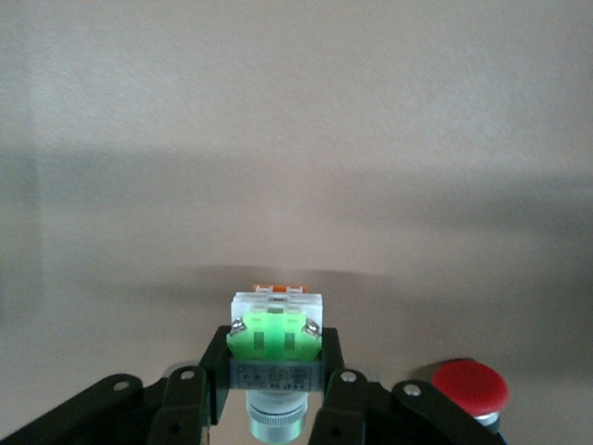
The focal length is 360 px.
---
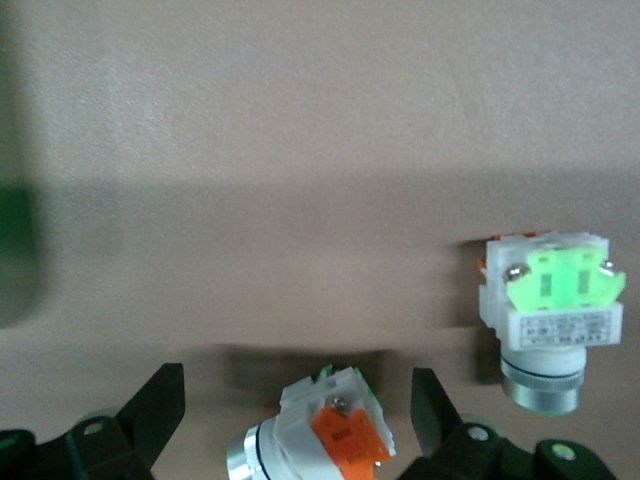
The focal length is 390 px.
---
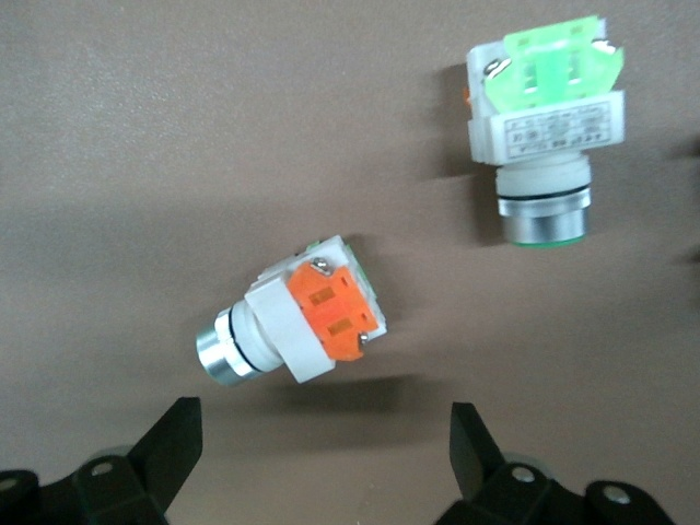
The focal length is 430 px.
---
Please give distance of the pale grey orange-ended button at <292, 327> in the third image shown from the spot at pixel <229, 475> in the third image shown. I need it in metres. 0.099
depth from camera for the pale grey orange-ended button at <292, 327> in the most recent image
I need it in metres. 0.139
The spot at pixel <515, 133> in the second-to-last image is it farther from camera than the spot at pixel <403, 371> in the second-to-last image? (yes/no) No
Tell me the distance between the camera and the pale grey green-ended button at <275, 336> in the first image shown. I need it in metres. 0.137
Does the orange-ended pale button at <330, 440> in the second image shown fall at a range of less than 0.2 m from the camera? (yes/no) Yes
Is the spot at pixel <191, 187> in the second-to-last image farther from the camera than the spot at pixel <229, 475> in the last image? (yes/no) No
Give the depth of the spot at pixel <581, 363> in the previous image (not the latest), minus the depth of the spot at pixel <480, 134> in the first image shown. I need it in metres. -0.052
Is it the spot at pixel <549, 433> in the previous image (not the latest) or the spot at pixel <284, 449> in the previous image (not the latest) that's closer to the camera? spot at pixel <284, 449> in the previous image (not the latest)
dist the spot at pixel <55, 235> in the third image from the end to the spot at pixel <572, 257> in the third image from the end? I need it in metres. 0.293
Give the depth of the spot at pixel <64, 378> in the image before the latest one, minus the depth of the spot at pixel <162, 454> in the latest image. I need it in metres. 0.050
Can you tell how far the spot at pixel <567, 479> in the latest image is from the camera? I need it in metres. 0.186
